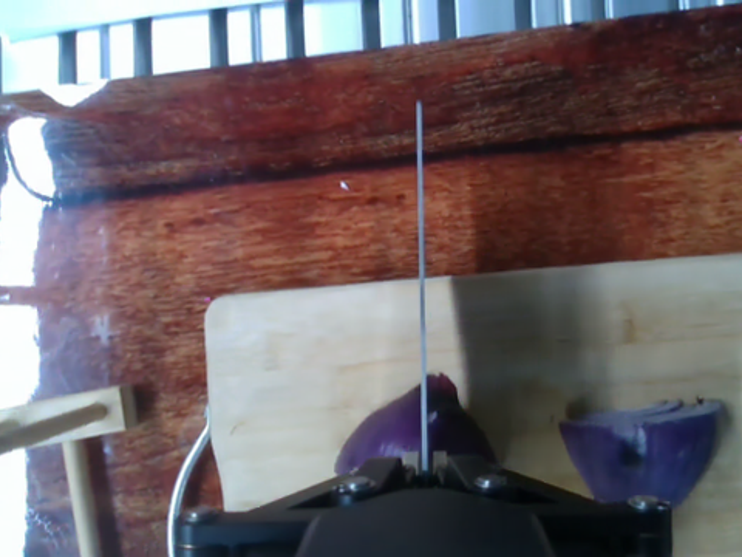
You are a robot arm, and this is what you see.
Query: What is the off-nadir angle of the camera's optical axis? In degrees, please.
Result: 7 degrees.
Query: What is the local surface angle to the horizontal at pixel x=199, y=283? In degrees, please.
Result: 0 degrees.
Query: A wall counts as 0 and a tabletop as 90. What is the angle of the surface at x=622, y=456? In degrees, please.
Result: 62 degrees.
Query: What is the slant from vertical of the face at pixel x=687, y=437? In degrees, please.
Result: 76 degrees.
